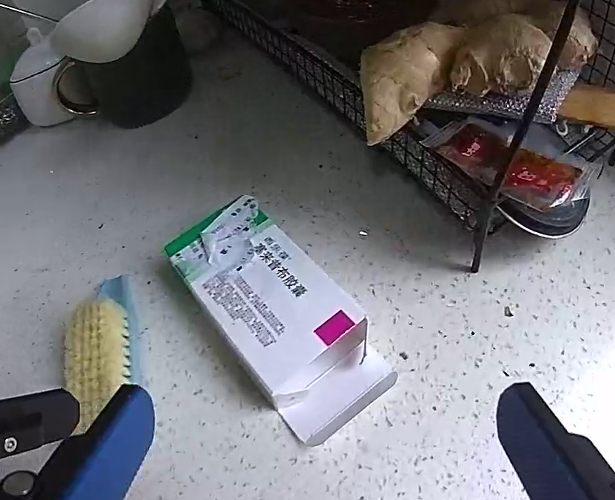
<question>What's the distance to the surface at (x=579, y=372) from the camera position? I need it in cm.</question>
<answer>19 centimeters</answer>
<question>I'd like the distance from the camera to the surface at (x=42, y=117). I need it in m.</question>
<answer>0.36 meters</answer>
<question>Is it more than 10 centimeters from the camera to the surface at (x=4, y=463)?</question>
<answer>Yes</answer>
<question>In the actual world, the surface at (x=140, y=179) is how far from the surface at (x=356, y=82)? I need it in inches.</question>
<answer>7 inches</answer>
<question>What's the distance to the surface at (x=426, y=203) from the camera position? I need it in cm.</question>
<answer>26 centimeters</answer>
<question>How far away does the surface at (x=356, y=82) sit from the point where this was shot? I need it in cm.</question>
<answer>27 centimeters</answer>
